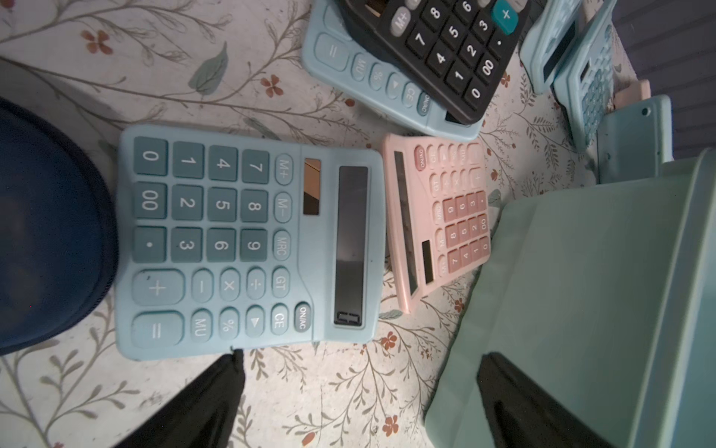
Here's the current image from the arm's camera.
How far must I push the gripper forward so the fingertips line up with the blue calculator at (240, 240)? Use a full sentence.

Only counting the approach direction, the blue calculator at (240, 240) is forward of the fingertip plane by 6.4 centimetres.

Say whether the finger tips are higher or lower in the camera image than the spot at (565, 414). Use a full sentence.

The finger tips are higher in the camera image.

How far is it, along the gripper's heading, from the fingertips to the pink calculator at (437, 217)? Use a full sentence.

The gripper's remaining advance to be level with the pink calculator at (437, 217) is 12.4 centimetres.

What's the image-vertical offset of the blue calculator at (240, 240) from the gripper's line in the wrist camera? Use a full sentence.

The TCP, moving up or down in the tool frame to center on the blue calculator at (240, 240), needs to go 1.4 centimetres up.

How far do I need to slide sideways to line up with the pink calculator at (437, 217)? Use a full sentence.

To line the gripper up with the pink calculator at (437, 217), it needs to move 6.6 centimetres right.

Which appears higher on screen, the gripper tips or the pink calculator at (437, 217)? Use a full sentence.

In the picture, the pink calculator at (437, 217) appears higher than the gripper tips.

